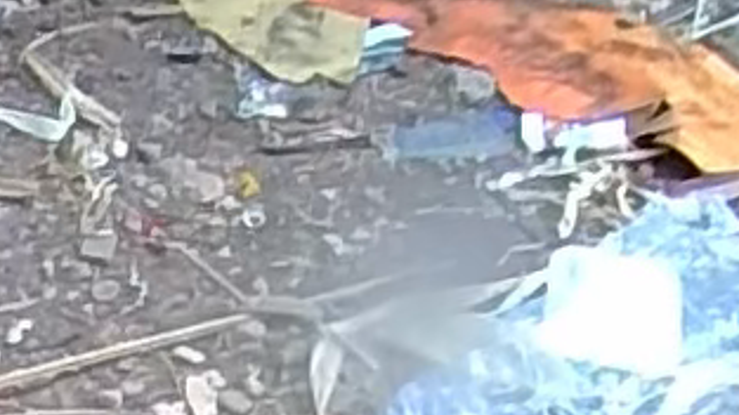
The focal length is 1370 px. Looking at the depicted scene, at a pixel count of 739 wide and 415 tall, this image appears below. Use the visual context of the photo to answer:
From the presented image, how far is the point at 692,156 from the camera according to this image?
148.6cm

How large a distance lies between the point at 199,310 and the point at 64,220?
8.40 inches

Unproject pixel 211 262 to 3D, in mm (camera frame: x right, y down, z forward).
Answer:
(-160, 56, 1385)

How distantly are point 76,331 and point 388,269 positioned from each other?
12.46 inches

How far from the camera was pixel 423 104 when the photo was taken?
161.9 cm

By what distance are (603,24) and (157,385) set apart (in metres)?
0.781

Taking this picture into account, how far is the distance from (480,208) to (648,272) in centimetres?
20.8

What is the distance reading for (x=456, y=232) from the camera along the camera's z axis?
4.720ft

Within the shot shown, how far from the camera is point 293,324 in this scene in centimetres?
129.6

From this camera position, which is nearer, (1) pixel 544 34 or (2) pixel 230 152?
(2) pixel 230 152

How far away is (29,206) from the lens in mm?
1441

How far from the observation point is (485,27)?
1.743 metres

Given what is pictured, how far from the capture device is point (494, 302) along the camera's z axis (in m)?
1.313

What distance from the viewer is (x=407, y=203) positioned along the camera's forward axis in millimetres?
1483

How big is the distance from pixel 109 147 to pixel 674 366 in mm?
653

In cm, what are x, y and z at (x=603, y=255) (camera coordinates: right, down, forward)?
(22.1, 4.6, 135.2)

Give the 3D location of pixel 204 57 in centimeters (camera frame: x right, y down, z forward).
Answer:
(-20.4, -18.6, 169.0)

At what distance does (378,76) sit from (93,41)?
361mm

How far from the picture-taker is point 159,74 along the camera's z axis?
164.7cm
